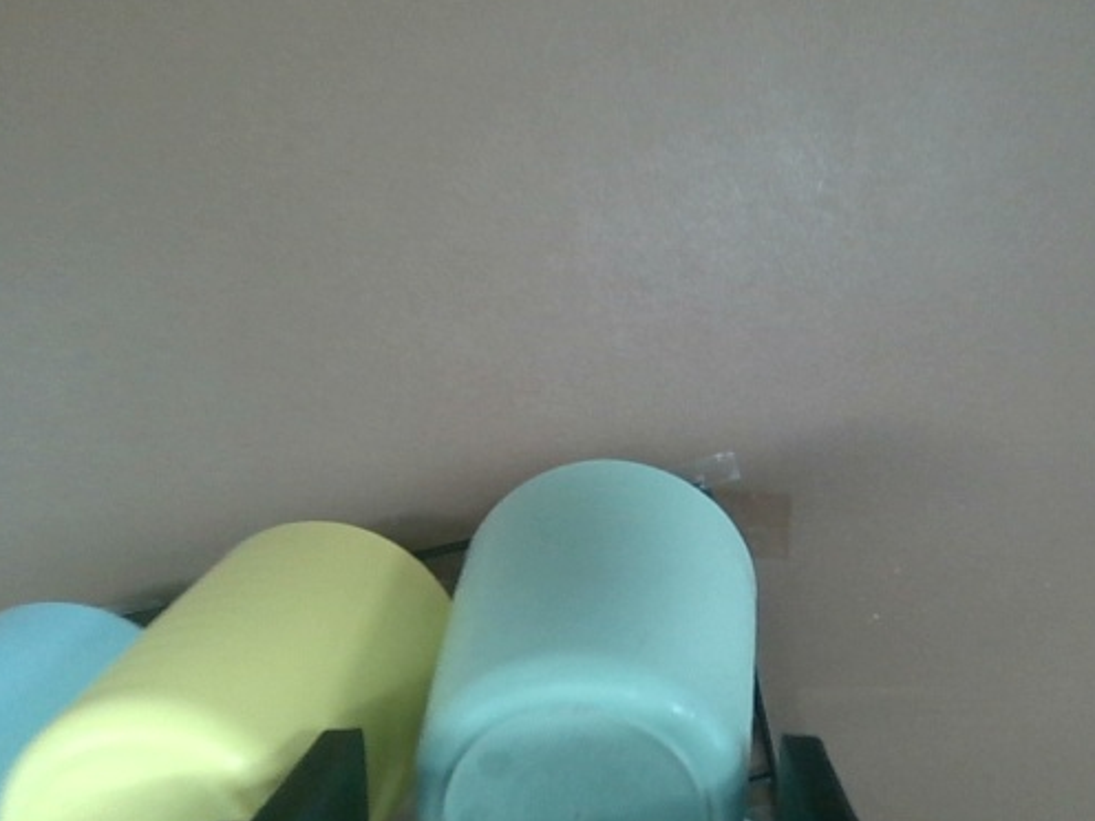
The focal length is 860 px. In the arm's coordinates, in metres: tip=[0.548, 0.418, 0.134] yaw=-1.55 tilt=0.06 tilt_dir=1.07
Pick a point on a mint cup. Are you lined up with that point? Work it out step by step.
Mint cup: pixel (599, 652)
Where the gripper would land: (578, 766)
Error right in the picture ≈ 0.006 m
Error up in the picture ≈ 0.029 m
Picture right, in the arm's axes = (cos(yaw), sin(yaw)) = (cos(-1.55), sin(-1.55)) = (0.021, -1.000)
Picture up, in the arm's axes = (-sin(yaw), cos(yaw)) = (1.000, 0.021)
Move = error right × picture right + error up × picture up = 0.006 × (0.021, -1.000) + 0.029 × (1.000, 0.021) = (0.029, -0.005) m
New position = tip + move = (0.548, 0.418) + (0.029, -0.005) = (0.577, 0.413) m
Distance to move = √(0.029² + (-0.005)²) = 0.029 m
Lined up (within 0.02 m)? 0.029 ≥ 0.02, so no
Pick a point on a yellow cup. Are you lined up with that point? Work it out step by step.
Yellow cup: pixel (230, 694)
Where the gripper would land: (578, 766)
Error right in the picture ≈ -0.059 m
Error up in the picture ≈ 0.020 m
Picture right, in the arm's axes = (cos(yaw), sin(yaw)) = (cos(-1.55), sin(-1.55)) = (0.021, -1.000)
Picture up, in the arm's axes = (-sin(yaw), cos(yaw)) = (1.000, 0.021)
Move = error right × picture right + error up × picture up = -0.059 × (0.021, -1.000) + 0.020 × (1.000, 0.021) = (0.019, 0.059) m
New position = tip + move = (0.548, 0.418) + (0.019, 0.059) = (0.567, 0.477) m
Distance to move = √(0.019² + 0.059²) = 0.062 m
Lined up (within 0.02 m)? 0.062 ≥ 0.02, so no
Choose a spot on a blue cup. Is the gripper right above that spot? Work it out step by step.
Blue cup: pixel (9, 685)
Where the gripper would land: (578, 766)
Error right in the picture ≈ -0.127 m
Error up in the picture ≈ 0.009 m
Picture right, in the arm's axes = (cos(yaw), sin(yaw)) = (cos(-1.55), sin(-1.55)) = (0.021, -1.000)
Picture up, in the arm's axes = (-sin(yaw), cos(yaw)) = (1.000, 0.021)
Move = error right × picture right + error up × picture up = -0.127 × (0.021, -1.000) + 0.009 × (1.000, 0.021) = (0.006, 0.127) m
New position = tip + move = (0.548, 0.418) + (0.006, 0.127) = (0.554, 0.545) m
Distance to move = √(0.006² + 0.127²) = 0.127 m
Lined up (within 0.02 m)? 0.127 ≥ 0.02, so no
